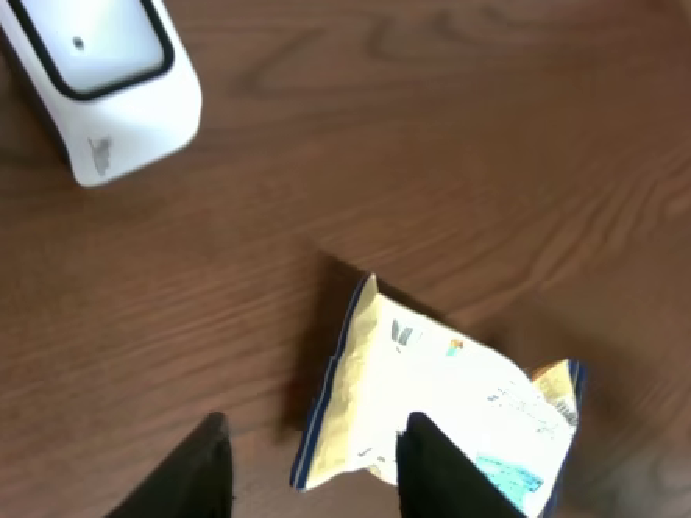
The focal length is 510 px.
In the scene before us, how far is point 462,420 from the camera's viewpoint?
0.33 m

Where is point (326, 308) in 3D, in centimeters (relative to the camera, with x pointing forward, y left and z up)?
(36.7, 1.4, -3.6)

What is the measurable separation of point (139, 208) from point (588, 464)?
16.22 inches

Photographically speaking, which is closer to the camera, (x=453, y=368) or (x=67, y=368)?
(x=67, y=368)

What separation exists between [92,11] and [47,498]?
0.27 metres

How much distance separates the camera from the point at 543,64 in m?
0.56

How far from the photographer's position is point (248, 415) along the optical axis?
322 mm

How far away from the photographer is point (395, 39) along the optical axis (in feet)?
1.55

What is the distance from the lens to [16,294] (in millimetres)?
279

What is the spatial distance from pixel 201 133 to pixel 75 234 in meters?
0.11

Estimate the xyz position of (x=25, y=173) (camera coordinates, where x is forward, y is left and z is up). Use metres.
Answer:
(0.299, 0.198, 0.053)

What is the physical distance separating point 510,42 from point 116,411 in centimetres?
51.2

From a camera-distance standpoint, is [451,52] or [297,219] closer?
[297,219]

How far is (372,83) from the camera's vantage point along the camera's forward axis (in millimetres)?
444

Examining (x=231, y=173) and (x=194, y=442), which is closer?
(x=194, y=442)

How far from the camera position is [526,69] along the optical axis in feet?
1.78

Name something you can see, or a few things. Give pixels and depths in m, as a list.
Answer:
- scanner (97, 66): 0.269 m
- packet (448, 403): 0.323 m

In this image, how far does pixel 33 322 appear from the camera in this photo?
0.918 ft
